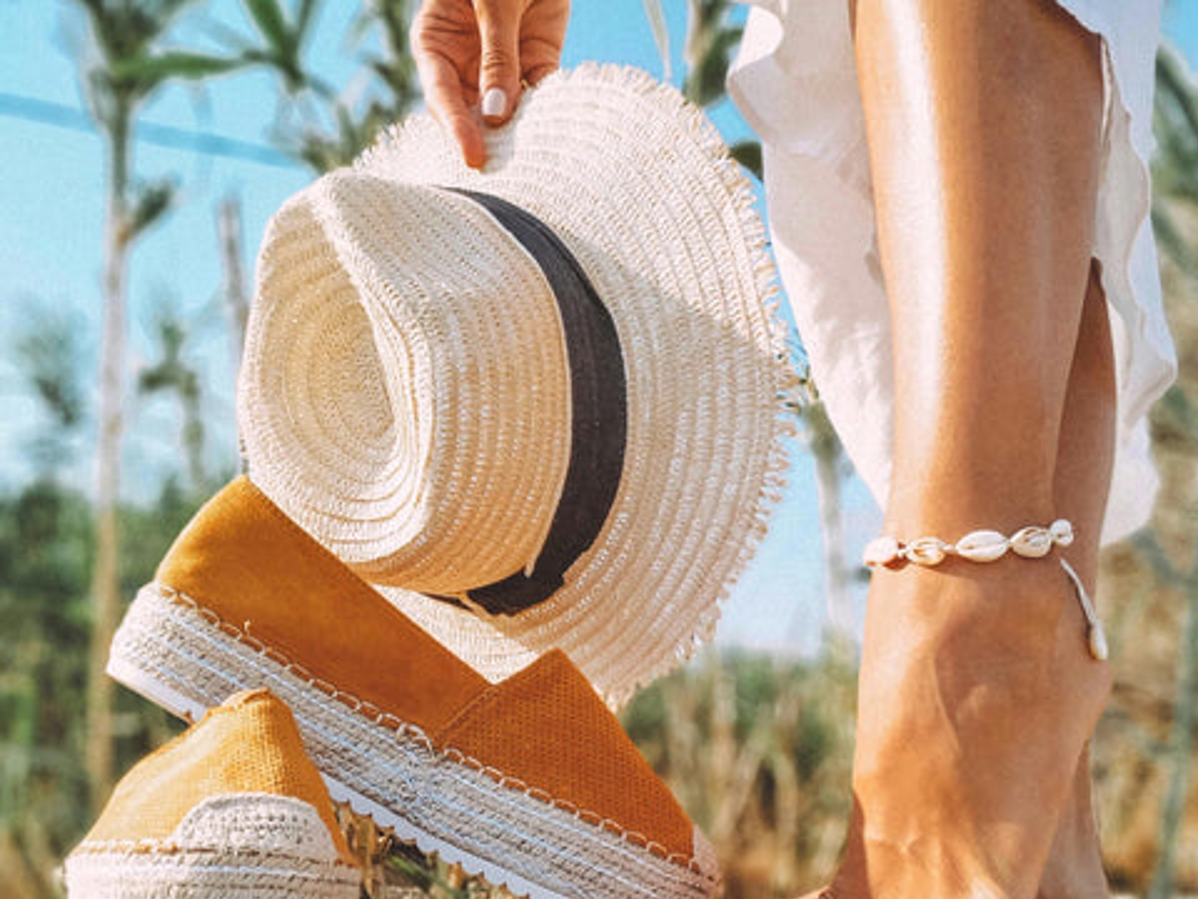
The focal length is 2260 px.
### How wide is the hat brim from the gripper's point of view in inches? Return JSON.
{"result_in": 11.3}

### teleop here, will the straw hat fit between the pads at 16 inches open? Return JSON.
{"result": true}

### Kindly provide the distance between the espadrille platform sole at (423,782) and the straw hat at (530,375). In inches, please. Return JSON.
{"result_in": 8.2}

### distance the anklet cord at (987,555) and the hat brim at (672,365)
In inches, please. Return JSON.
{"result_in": 9.5}

